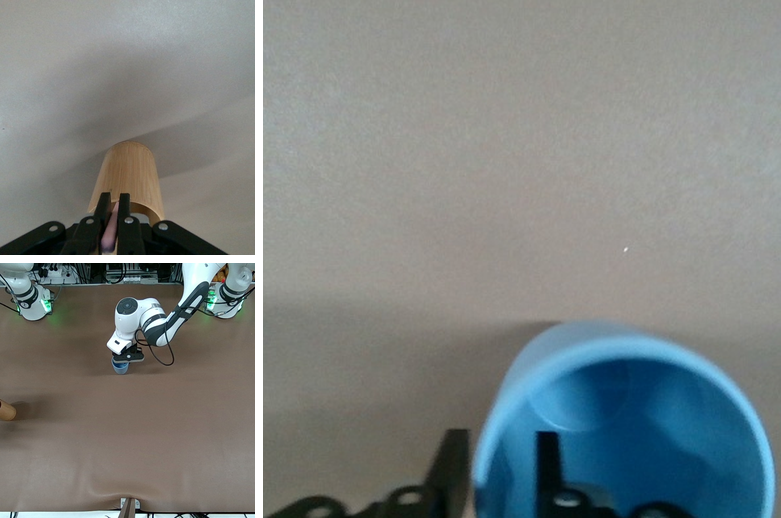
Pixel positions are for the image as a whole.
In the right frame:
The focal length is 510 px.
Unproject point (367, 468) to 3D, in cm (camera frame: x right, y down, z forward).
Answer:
(-7.0, 9.5, 22.7)

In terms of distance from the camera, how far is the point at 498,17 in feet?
0.711

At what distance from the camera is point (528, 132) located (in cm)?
21.9

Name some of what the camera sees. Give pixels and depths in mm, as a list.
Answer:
- wall (501, 478): 147 mm
- cup (661, 429): 197 mm

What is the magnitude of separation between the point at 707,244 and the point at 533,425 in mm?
108

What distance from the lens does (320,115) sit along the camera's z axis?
8.62 inches

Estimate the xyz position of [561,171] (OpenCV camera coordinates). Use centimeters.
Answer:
(1.7, -3.7, 22.0)

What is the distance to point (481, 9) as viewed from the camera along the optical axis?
0.217m

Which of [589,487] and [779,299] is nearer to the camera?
[589,487]

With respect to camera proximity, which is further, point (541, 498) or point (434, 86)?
point (434, 86)

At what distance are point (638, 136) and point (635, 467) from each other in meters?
0.136

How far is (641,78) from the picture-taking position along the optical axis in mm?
218

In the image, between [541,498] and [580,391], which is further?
[580,391]

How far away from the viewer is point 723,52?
21.8 centimetres

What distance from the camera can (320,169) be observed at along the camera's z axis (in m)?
0.220

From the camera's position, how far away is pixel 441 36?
0.217 meters

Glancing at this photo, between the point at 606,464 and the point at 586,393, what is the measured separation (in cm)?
3.2

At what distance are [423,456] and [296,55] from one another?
0.180 metres
